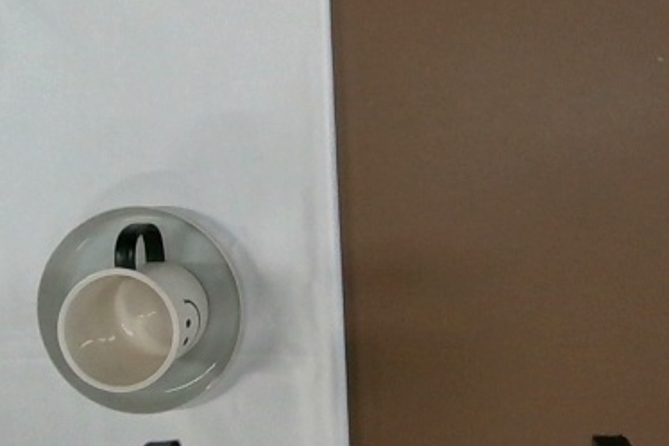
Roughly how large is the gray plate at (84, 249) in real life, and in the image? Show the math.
True size ≈ 18.4 cm
Opposite edges: (139, 208), (139, 412)
Apparent size = 412 - 208 = 204 px
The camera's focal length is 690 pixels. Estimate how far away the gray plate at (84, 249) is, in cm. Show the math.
Depth = focal length × true size / apparent size = 690 × 18.4 / 204 = 62.2 cm
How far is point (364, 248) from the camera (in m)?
0.614
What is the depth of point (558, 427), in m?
0.613
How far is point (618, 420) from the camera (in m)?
0.610
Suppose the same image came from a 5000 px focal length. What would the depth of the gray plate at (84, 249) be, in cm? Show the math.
Depth = focal length × true size / apparent size = 5000 × 18.4 / 204 = 451.0 cm
